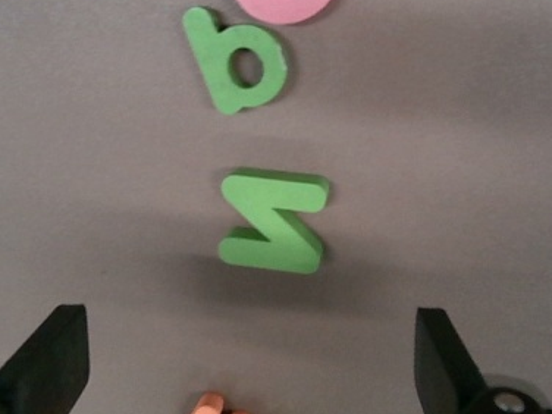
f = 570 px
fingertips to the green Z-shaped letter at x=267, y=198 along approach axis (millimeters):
13
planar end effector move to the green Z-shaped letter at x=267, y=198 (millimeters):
right by 5 / up by 39
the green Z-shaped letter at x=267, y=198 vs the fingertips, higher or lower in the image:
higher
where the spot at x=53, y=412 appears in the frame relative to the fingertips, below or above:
below
